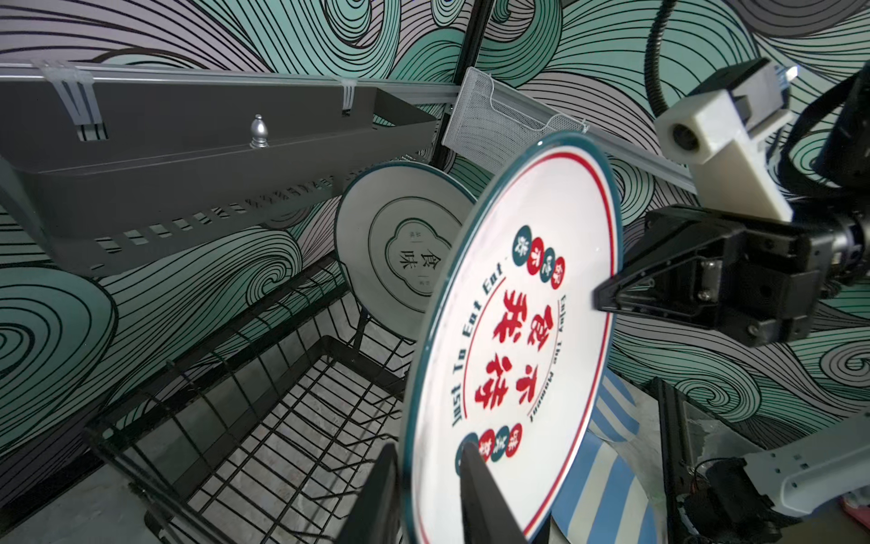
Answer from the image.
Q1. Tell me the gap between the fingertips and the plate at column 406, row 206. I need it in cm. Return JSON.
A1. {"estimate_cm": 24.9}

